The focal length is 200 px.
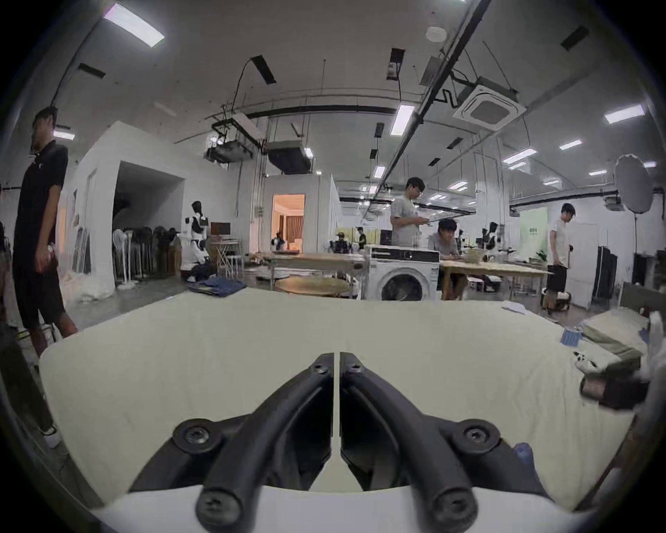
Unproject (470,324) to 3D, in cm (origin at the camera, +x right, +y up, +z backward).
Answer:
(57.8, -24.0, -68.0)

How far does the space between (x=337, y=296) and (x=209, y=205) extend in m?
4.929

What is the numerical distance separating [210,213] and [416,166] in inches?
339.20

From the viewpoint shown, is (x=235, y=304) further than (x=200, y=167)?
No

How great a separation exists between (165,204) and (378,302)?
219.51 inches

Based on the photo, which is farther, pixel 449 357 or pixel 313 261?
pixel 313 261

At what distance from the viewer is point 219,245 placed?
4.158 m

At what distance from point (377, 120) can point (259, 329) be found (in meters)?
7.187

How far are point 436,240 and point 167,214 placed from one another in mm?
5747

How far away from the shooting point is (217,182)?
4795 millimetres

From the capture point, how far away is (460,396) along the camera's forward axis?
0.305 m

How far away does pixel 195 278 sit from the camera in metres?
2.984

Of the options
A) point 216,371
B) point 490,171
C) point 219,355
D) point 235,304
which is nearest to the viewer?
point 216,371

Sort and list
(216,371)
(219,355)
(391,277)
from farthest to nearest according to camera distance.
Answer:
(391,277), (219,355), (216,371)

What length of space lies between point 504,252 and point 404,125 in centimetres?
345.8

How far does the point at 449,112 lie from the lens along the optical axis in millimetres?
3952

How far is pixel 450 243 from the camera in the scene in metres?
2.157

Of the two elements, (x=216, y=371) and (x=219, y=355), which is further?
(x=219, y=355)

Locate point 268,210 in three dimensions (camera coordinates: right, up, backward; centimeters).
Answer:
(-220.1, 192.0, -631.5)

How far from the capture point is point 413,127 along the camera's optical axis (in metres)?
3.501

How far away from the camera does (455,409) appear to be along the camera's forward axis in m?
0.271

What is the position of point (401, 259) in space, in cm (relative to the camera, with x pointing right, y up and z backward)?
(52.1, 6.0, -145.5)

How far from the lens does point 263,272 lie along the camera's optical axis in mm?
3819
